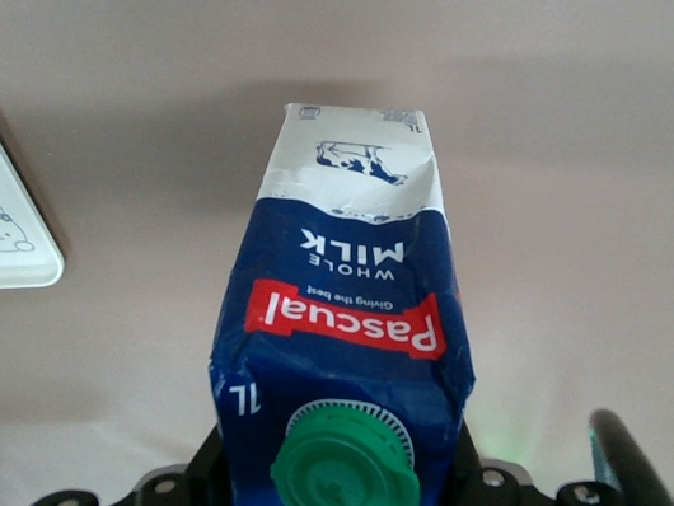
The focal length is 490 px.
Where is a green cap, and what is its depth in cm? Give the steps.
Location: (343, 477)
Edges: (271, 473), (413, 473)
Size in pixels = 413 − 271 = 142 px
True size ≈ 3.1 cm
Depth = focal length × true size / size in pixels = 490 × 3.1 / 142 = 10.7 cm
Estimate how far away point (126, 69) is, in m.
0.37
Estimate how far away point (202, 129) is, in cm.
39.9
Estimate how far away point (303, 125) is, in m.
0.23
